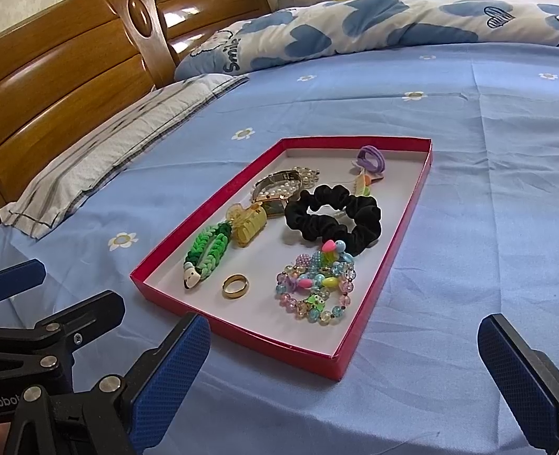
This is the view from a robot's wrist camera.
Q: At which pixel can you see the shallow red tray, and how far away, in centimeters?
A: (377, 281), 20.7 cm
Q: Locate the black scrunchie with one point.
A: (333, 219)
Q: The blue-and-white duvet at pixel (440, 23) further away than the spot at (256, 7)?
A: No
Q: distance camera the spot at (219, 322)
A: Its depth is about 20.8 cm.
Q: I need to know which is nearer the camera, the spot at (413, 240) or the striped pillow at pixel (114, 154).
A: The spot at (413, 240) is nearer.
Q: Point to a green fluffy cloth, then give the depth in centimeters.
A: I don't see any green fluffy cloth in this image.
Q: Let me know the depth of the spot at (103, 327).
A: About 13.4 cm from the camera.
